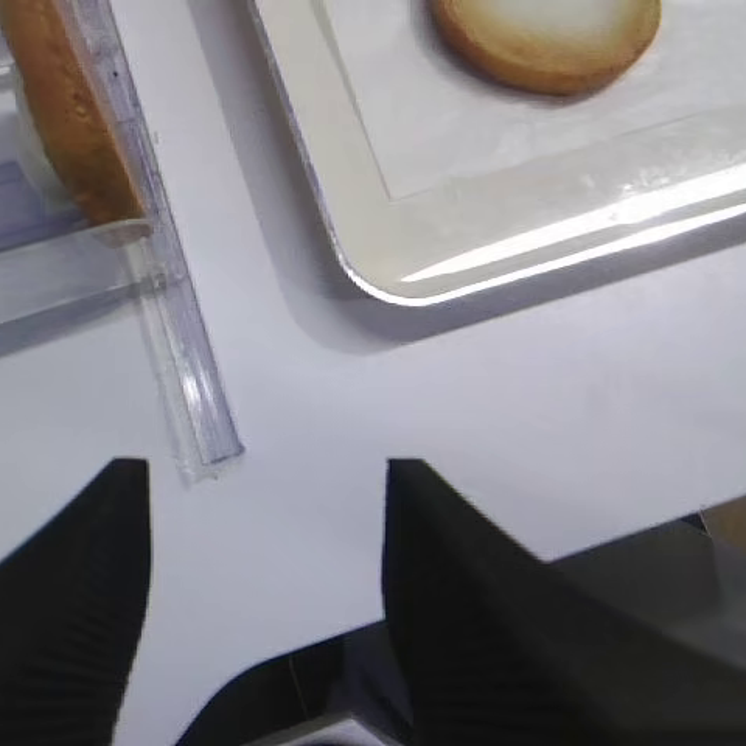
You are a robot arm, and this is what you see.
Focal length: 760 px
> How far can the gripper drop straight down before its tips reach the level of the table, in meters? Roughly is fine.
0.16m
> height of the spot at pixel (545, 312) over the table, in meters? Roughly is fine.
0.00m
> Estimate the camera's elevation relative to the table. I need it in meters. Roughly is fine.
0.29m
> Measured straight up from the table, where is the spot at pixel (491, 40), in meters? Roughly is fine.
0.02m
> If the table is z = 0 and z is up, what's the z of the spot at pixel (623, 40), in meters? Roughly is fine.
0.02m
